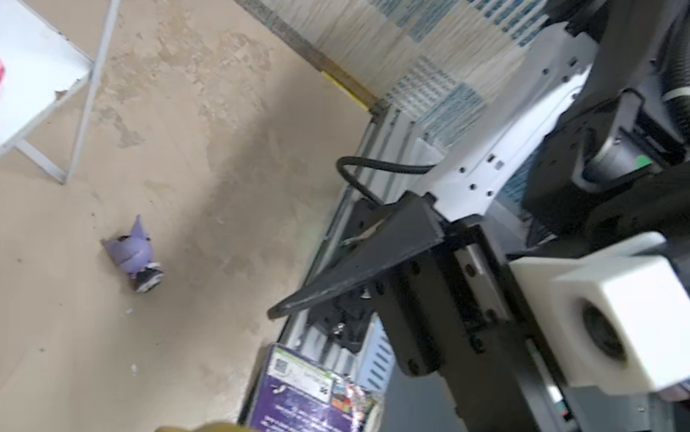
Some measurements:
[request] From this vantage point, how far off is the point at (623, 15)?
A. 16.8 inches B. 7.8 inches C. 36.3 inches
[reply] A
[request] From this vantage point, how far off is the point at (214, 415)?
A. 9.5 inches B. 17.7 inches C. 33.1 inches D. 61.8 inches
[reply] B
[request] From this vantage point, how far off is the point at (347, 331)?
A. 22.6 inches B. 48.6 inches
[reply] A
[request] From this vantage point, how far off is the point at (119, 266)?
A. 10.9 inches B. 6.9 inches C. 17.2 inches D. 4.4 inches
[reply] C
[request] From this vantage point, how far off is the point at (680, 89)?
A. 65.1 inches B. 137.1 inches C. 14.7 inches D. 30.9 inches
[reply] C
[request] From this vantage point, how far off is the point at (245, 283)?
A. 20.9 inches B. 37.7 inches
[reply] A
